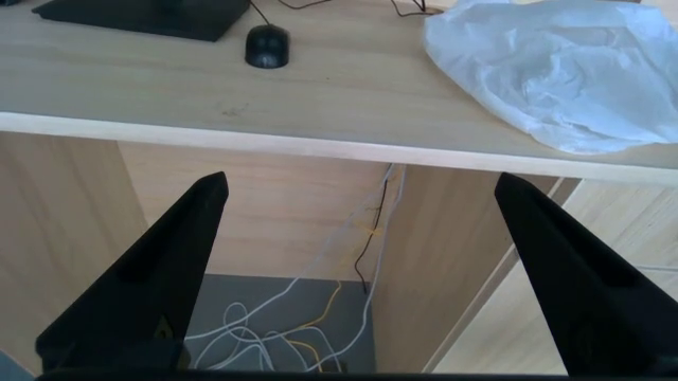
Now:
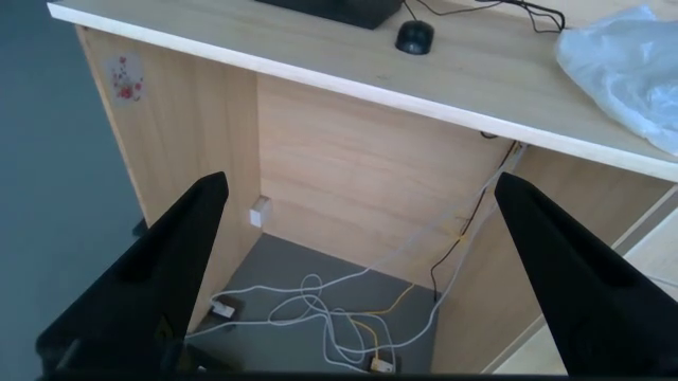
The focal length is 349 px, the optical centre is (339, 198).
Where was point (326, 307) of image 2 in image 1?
[257, 335]
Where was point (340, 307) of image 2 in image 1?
[272, 330]
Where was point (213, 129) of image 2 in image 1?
[54, 184]
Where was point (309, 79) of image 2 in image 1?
[127, 135]
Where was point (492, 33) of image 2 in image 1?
[356, 24]
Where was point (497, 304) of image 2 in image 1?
[422, 295]
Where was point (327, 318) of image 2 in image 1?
[261, 346]
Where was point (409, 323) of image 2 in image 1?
[345, 324]
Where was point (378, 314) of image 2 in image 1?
[313, 324]
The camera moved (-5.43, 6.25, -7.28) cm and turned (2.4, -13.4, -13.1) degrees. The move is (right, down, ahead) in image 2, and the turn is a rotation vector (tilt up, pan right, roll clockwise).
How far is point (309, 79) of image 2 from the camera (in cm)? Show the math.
Same point in image 1: (127, 135)
Lens distortion: small
Corrected for the turn = (127, 135) rotated by (-2.4, 13.4, 13.1) degrees = (242, 123)
Shift in x = 242 - 309 = -67 px
Pixels from centre = 242 - 339 = -97 px
Depth = (focal length * move right - pixels from centre * move ahead) / shift = (349 * (-5.43) - (-97) * (-7.28)) / (-67) = (-1895.07 - 706.16) / (-67) = -2601.23 / (-67) = 38.8 cm
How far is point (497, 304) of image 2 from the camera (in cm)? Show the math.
Same point in image 1: (422, 295)
Lens distortion: small
Corrected for the turn = (422, 295) rotated by (-2.4, 13.4, 13.1) degrees = (487, 347)
Shift in y = 347 - 304 = 43 px
Pixels from centre = 347 - 198 = 149 px
Depth = (focal length * move down - pixels from centre * move ahead) / shift = (349 * 6.25 - 149 * (-7.28)) / 43 = (2181.25 - (-1084.72)) / 43 = 3265.97 / 43 = 76.0 cm
